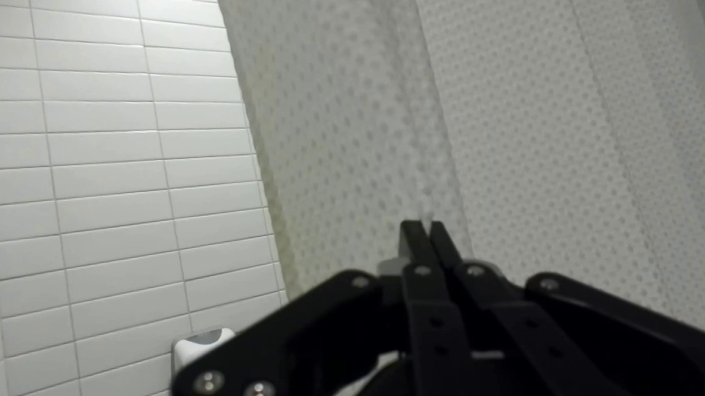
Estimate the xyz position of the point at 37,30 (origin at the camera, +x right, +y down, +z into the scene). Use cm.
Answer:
(-75.9, -40.4, 104.6)

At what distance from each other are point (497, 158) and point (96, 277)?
1.002m

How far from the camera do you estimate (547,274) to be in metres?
0.125

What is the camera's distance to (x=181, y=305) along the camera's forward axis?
3.505 ft

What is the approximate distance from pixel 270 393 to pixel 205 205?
44.67 inches

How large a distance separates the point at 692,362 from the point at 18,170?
1197 millimetres

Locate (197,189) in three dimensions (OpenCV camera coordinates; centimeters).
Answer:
(-41.1, -2.4, 115.6)

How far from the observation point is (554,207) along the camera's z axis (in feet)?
0.912

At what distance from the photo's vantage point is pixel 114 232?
103.2 centimetres

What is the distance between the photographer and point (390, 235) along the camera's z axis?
0.569 ft

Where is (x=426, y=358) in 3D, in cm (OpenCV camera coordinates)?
(1.4, 3.1, 8.4)

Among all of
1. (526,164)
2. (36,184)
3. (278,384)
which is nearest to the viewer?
(278,384)

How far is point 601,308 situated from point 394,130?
0.093 m

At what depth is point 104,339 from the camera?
97.3 centimetres

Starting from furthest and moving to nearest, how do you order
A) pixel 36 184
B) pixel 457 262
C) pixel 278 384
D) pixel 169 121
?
pixel 169 121 > pixel 36 184 > pixel 457 262 > pixel 278 384

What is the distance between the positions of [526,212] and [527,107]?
0.225 feet

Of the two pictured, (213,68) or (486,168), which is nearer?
(486,168)

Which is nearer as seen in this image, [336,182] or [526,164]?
[336,182]

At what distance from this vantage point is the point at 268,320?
10.2cm

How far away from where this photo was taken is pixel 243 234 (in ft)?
3.902

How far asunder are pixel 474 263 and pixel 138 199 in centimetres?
110.1

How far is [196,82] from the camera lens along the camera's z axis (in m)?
1.222

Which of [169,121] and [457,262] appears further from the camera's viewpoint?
[169,121]
